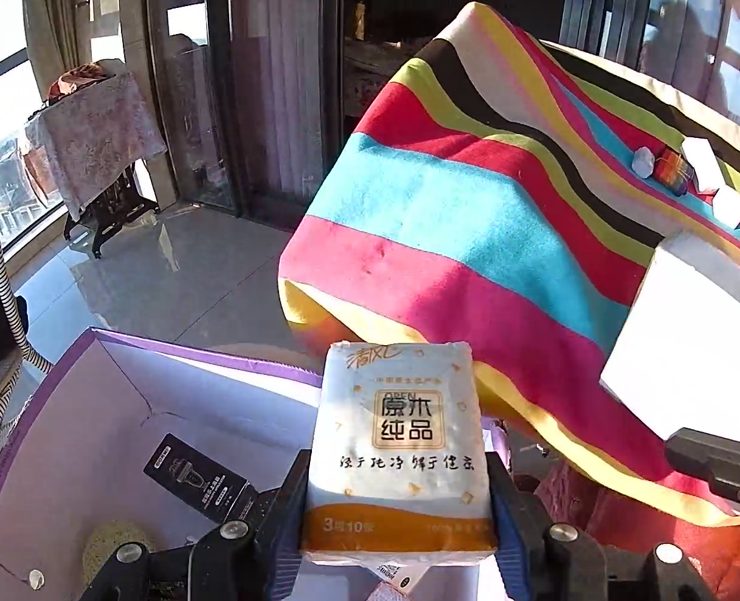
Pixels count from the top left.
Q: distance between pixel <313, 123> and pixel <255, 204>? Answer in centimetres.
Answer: 43.5 cm
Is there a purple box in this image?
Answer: yes
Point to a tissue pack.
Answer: <401, 457>
